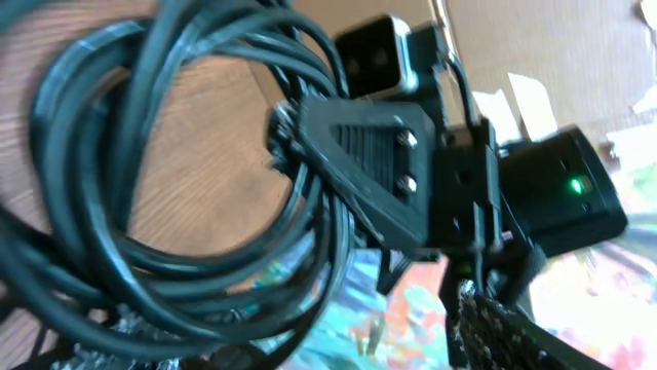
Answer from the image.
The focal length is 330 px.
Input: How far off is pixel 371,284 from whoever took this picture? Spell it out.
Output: One thousand forty-nine millimetres
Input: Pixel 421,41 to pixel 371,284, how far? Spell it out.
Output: Nine hundred fifty-two millimetres
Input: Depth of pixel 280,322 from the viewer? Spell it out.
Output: Ninety-four millimetres
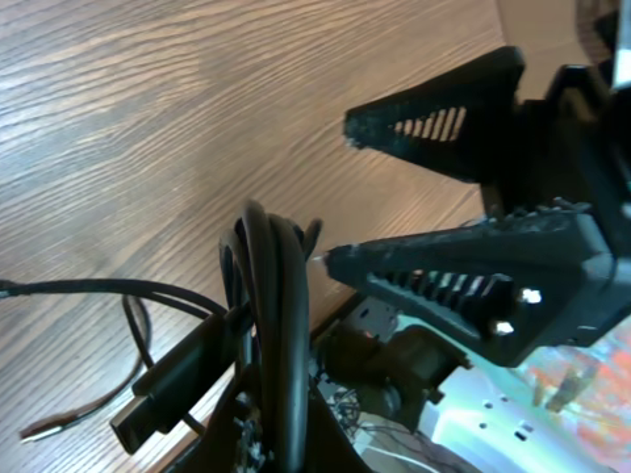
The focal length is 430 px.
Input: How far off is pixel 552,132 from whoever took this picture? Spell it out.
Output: One hundred sixty-six millimetres
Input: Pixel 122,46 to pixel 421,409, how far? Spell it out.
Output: Three hundred ninety-nine millimetres
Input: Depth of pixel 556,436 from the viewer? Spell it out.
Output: Three hundred forty-five millimetres
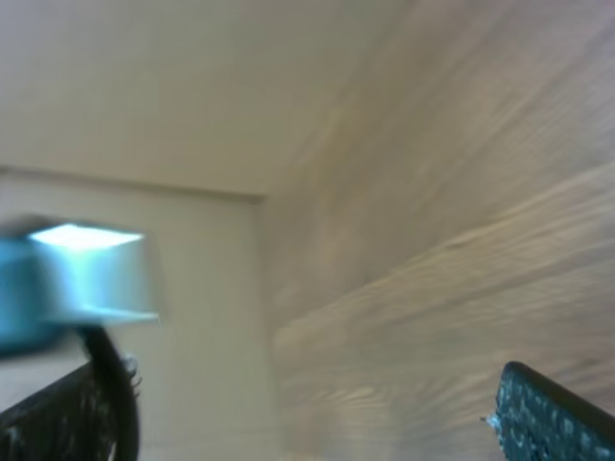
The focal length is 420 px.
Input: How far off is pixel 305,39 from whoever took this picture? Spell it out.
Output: Six hundred eighty-one millimetres
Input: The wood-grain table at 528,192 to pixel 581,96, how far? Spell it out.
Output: One hundred two millimetres
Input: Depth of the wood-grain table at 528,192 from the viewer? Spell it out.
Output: Four hundred thirty millimetres
